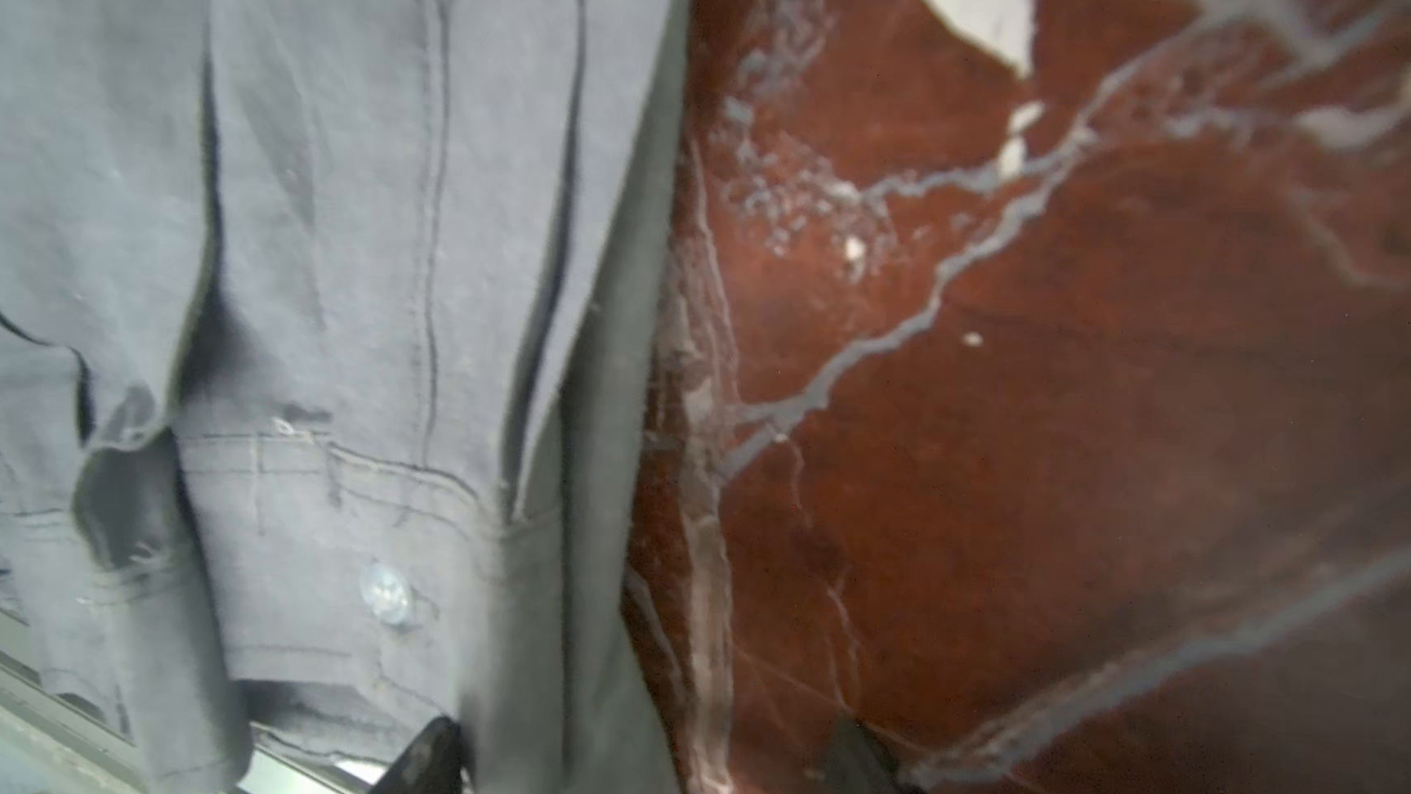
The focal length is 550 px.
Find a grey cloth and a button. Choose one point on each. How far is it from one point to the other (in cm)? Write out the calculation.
Grey cloth: pixel (295, 167), depth ≈ 8.5 cm
Button: pixel (382, 585), depth ≈ 10.0 cm
Gap in the image plane ≈ 6.5 cm
Depth gap = 10.0 - 8.5 = 1.5 cm
Total distance = √(gap in the image plane² + depth gap²) = √(6.5² + 1.5²) = 6.7 cm
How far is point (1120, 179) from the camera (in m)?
0.063
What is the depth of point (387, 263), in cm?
8.2
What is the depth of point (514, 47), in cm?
6.9
